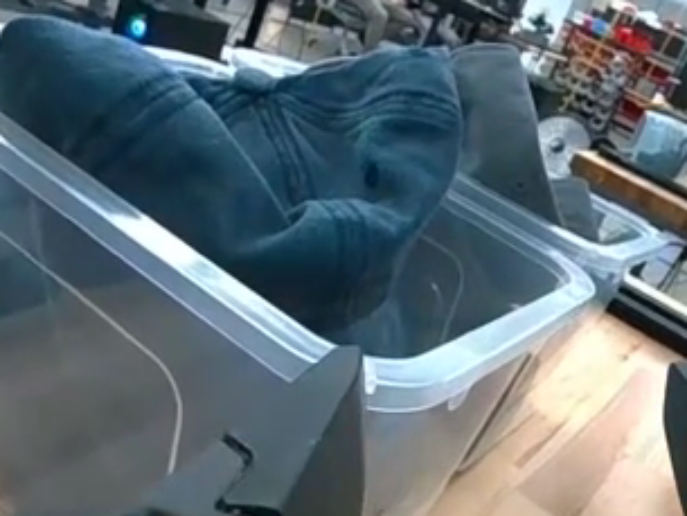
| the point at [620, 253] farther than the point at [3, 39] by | 4.1 inches |
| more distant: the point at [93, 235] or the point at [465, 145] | The point at [465, 145] |
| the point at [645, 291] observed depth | 31.8 inches |
